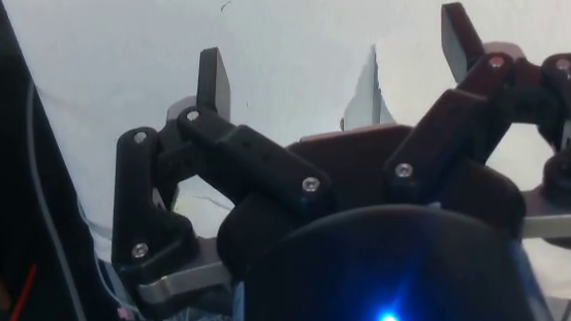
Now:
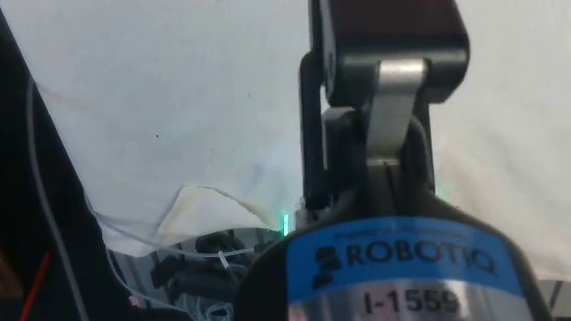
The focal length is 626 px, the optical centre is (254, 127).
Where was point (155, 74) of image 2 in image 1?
[156, 83]
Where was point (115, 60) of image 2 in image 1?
[117, 68]
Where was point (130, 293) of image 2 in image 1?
[119, 305]
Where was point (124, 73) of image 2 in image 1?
[125, 81]
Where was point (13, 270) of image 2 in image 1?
[1, 281]
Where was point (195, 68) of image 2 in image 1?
[196, 78]
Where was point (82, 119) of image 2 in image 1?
[81, 126]
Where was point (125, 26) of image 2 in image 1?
[129, 35]
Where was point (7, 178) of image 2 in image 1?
out of view
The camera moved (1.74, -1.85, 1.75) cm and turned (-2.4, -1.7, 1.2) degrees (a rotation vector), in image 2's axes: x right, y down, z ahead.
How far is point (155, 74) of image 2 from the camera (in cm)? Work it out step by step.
In image 1: (156, 83)
Lens distortion: small
Without the rotation = (156, 83) rotated by (2.4, 1.7, -1.2) degrees = (173, 59)
Parallax in x = 173 − 155 = 18 px
Pixels from centre = 173 − 254 = -81 px
Depth = (focal length × move right − pixels from centre × move ahead) / parallax = (626 × 1.74 − (-81) × 1.75) / 18 = (1089.24 − (-141.75)) / 18 = 1230.99 / 18 = 68.4 cm
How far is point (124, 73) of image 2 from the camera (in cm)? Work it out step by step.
In image 1: (125, 81)
Lens distortion: small
Without the rotation = (125, 81) rotated by (2.4, 1.7, -1.2) degrees = (143, 57)
Parallax in x = 143 − 124 = 19 px
Pixels from centre = 143 − 254 = -111 px
Depth = (focal length × move right − pixels from centre × move ahead) / parallax = (626 × 1.74 − (-111) × 1.75) / 19 = (1089.24 − (-194.25)) / 19 = 1283.49 / 19 = 67.6 cm
